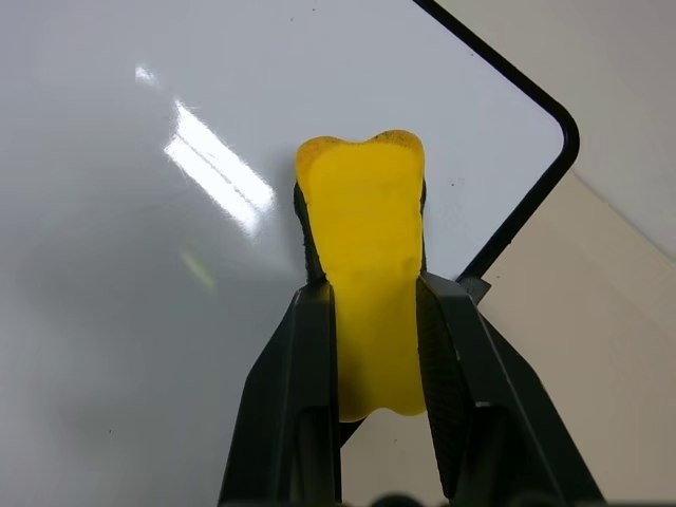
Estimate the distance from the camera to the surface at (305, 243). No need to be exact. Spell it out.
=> twelve centimetres
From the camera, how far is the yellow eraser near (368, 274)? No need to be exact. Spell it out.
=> ten centimetres
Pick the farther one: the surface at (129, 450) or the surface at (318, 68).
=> the surface at (318, 68)
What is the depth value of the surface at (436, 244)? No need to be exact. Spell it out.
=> twelve centimetres
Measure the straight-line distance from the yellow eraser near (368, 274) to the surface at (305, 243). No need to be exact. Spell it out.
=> three centimetres
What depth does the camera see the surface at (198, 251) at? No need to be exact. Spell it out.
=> twelve centimetres
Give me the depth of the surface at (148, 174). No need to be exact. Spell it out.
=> twelve centimetres
